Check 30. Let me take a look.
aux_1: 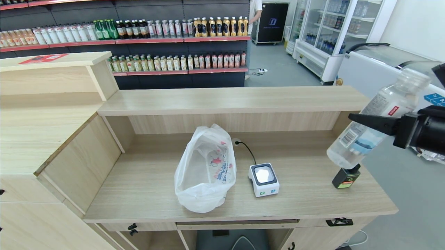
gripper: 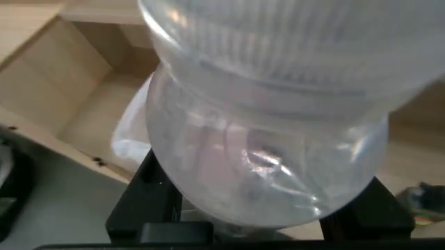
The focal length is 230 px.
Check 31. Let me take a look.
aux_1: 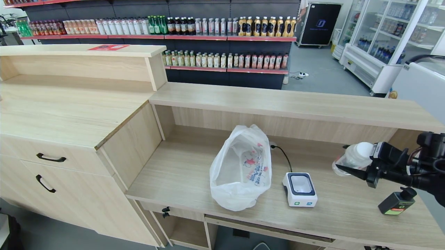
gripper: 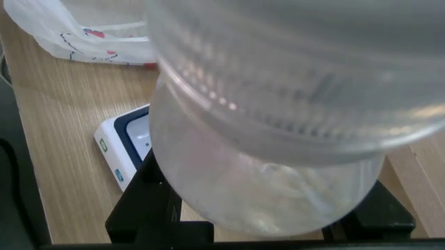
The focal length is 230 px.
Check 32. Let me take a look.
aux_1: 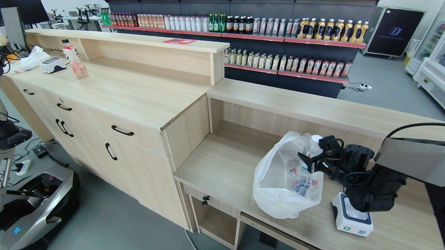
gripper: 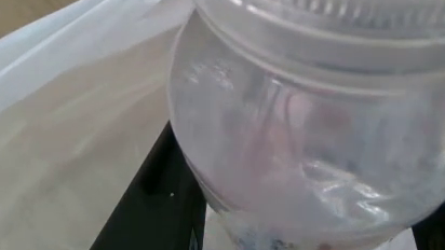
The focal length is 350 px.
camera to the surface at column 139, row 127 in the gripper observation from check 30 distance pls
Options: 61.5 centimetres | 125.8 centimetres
61.5 centimetres
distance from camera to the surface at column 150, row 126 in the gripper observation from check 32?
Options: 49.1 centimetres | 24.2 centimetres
24.2 centimetres
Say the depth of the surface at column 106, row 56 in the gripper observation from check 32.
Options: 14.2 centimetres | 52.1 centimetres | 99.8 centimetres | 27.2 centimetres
27.2 centimetres
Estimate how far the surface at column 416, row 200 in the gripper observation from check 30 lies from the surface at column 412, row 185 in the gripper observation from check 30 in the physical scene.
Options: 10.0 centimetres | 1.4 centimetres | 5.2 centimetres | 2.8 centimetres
5.2 centimetres
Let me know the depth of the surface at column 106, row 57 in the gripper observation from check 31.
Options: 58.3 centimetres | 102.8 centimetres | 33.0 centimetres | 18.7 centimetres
33.0 centimetres
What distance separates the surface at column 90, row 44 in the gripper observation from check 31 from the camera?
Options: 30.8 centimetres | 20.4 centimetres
30.8 centimetres
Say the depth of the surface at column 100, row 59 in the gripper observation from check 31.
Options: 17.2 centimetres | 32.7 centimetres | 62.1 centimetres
32.7 centimetres
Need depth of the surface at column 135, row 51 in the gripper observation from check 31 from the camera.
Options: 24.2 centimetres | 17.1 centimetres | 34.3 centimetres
34.3 centimetres
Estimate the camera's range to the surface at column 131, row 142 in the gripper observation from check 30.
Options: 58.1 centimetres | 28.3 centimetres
58.1 centimetres
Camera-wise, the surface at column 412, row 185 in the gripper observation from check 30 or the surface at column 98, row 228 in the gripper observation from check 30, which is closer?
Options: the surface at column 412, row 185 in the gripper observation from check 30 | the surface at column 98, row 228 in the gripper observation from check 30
the surface at column 412, row 185 in the gripper observation from check 30
